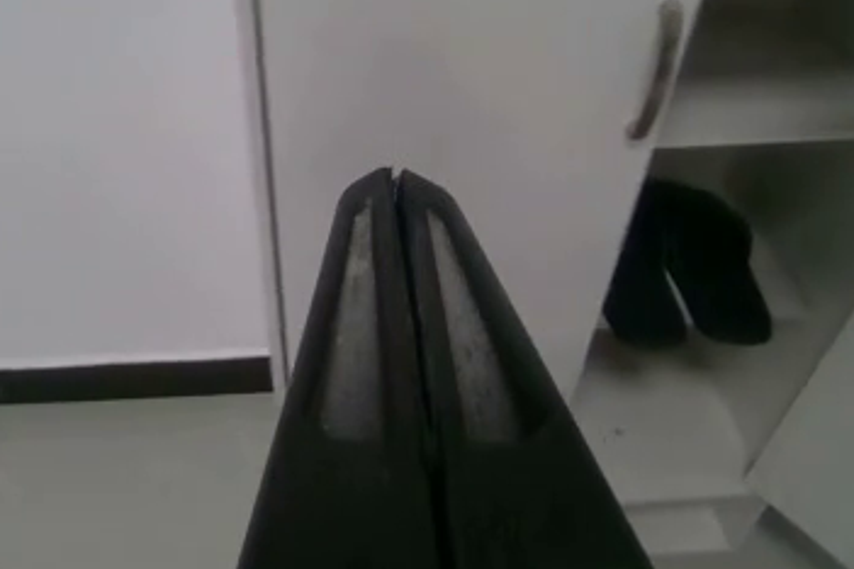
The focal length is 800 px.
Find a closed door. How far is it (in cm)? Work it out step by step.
Position in the image: (456, 100)
Opposite edges: (273, 164), (650, 154)
Apparent size = √((650 − 273)² + (164 − 154)²) = 377 px
True size ≈ 27.2 cm
Distance = focal length × true size / apparent size = 800 × 27.2 / 377 = 57.7 cm
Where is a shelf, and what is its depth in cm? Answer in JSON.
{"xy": [772, 100], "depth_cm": 70.6}
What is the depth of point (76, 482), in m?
1.13
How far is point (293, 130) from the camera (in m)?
0.53
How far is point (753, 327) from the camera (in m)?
0.82
